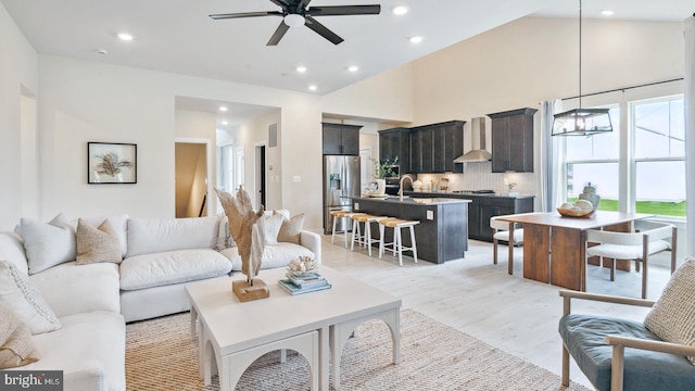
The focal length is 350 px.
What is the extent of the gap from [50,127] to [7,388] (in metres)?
4.92

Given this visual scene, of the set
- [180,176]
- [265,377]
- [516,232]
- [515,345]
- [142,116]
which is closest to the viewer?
[265,377]

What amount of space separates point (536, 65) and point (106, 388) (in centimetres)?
712

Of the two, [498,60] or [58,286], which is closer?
[58,286]

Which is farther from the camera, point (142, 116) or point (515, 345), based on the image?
point (142, 116)

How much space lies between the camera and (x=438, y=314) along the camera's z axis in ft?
9.95

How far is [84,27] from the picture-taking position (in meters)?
3.93

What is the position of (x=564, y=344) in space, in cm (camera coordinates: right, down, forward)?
(119, 82, 189)

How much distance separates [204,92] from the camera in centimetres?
594

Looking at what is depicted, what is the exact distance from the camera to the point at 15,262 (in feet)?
7.86

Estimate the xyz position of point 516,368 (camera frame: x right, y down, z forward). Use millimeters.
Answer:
(1048, 1075, 2143)

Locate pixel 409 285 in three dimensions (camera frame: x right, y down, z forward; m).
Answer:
(0.70, 1.01, 3.89)

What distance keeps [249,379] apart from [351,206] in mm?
5783

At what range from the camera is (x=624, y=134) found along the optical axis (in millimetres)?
5062

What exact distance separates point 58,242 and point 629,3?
6650 mm

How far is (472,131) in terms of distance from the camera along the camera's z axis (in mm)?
7168

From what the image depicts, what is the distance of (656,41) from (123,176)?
791cm

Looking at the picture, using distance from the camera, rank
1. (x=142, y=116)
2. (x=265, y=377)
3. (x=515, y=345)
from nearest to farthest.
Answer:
(x=265, y=377) < (x=515, y=345) < (x=142, y=116)

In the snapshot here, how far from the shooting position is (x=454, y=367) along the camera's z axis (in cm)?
216

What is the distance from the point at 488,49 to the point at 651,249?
491 cm

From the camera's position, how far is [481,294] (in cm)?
354

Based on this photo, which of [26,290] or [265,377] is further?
[265,377]

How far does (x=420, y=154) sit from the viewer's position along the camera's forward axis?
8211 mm
